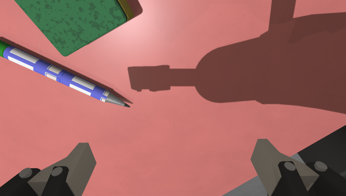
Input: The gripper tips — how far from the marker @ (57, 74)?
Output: Approximately 13.8 cm
